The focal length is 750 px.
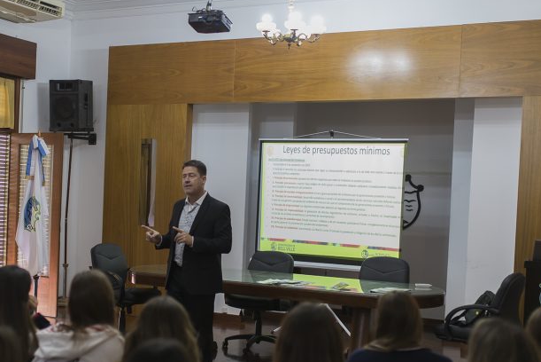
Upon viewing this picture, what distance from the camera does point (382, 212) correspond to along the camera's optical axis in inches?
287

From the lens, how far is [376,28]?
732 cm

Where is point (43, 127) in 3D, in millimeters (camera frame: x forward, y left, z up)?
(8155, 2510, 599)

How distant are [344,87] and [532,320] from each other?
4.94m

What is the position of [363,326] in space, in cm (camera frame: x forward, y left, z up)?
(523, -64, -100)

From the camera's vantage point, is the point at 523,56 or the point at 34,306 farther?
the point at 523,56

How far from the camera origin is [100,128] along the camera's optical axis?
8.38m

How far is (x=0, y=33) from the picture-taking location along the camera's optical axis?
7.46m

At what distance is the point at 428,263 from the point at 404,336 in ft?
20.5

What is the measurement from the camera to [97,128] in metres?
8.38

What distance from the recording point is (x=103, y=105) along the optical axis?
27.4 feet

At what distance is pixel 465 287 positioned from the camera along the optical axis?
728 cm

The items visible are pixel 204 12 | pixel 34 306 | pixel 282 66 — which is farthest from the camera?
pixel 282 66

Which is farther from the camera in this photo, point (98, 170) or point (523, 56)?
point (98, 170)

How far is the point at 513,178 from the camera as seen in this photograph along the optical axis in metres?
7.06

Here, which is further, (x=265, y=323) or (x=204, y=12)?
(x=265, y=323)

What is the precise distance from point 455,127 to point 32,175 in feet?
13.9

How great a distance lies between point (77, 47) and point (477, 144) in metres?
4.47

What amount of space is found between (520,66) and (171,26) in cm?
354

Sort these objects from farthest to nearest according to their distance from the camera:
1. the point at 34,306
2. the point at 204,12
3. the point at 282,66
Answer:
the point at 282,66
the point at 204,12
the point at 34,306

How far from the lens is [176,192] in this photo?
7.85m

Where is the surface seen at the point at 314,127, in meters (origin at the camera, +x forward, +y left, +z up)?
(9.21, -0.53, 0.64)

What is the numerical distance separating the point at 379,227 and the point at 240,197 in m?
1.57
